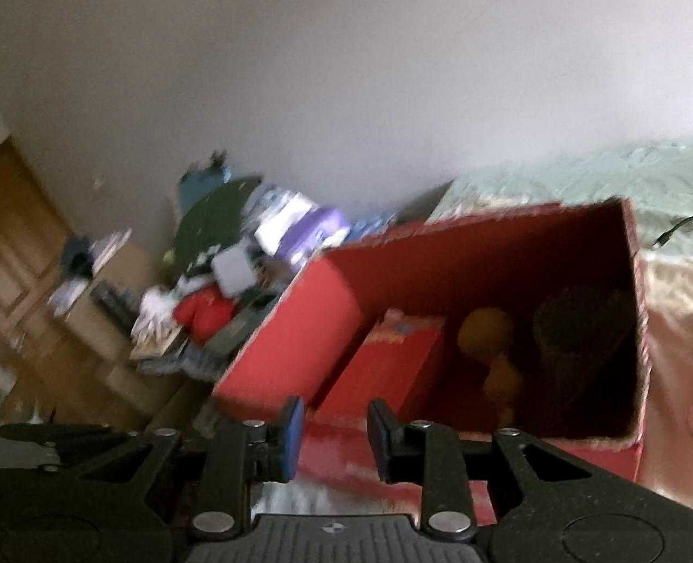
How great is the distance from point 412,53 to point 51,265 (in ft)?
7.812

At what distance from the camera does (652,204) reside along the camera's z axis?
1.285 feet

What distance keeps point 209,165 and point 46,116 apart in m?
1.138

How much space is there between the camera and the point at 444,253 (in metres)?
0.347

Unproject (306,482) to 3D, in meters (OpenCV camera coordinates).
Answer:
(-0.037, 0.187, 0.341)

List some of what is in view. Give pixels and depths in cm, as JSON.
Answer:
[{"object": "dark woven basket", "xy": [577, 324], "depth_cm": 27.2}, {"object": "red printed packet", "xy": [388, 359], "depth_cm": 36.3}, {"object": "red cardboard box", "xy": [296, 328], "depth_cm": 37.9}, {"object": "cluttered side table", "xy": [165, 342], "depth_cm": 80.7}]

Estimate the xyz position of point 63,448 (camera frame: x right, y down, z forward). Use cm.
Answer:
(-15.1, 8.7, 16.3)

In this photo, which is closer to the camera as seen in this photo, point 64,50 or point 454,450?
point 454,450

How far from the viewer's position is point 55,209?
203.7 centimetres

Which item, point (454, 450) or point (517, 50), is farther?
point (517, 50)

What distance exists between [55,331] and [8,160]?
115.6 centimetres

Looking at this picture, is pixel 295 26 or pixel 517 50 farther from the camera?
pixel 295 26

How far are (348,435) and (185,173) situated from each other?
1107 millimetres

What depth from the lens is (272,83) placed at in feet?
2.582

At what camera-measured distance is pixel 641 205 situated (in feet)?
1.314

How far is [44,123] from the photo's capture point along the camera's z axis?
1.422 meters

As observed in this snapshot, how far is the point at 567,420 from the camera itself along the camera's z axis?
0.855 feet

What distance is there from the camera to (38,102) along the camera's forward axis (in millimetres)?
1326
